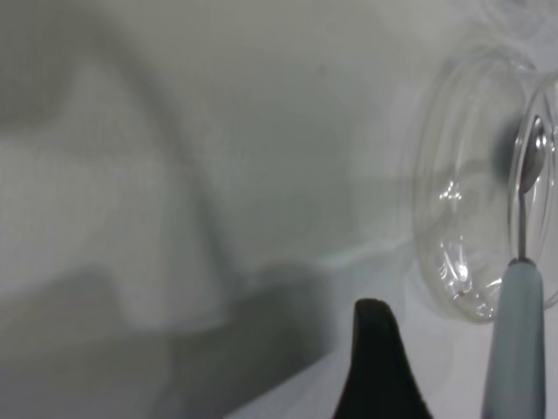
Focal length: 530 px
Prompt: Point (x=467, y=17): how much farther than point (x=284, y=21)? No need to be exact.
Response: 0.06 m behind.

